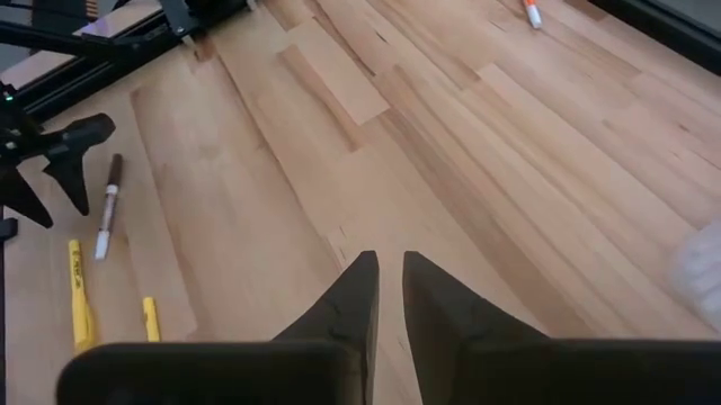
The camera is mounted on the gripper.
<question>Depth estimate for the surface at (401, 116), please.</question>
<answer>38.8 cm.</answer>
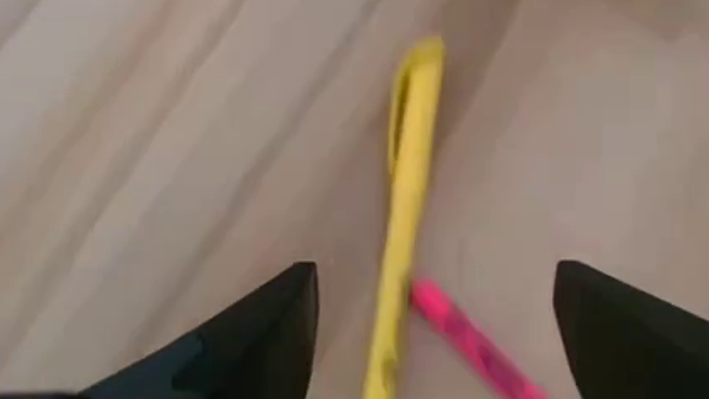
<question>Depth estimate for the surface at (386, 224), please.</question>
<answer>18.8 cm.</answer>
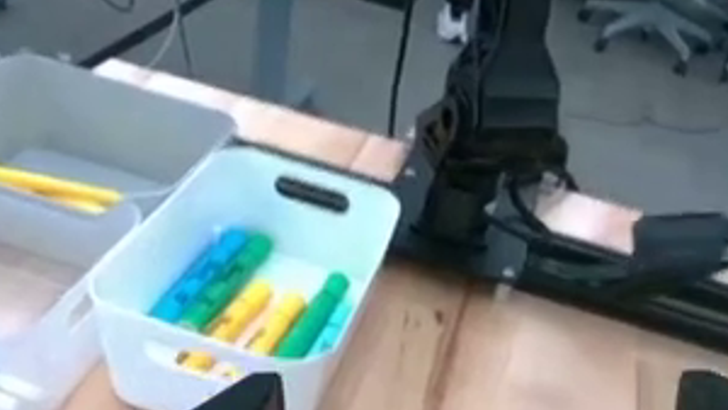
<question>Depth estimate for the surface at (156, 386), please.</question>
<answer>44.8 cm.</answer>
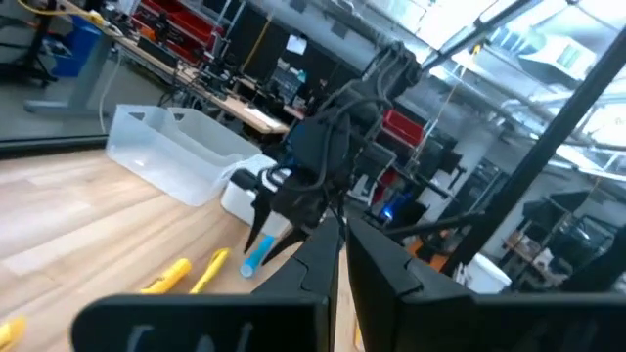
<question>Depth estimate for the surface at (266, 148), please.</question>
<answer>215.2 cm.</answer>
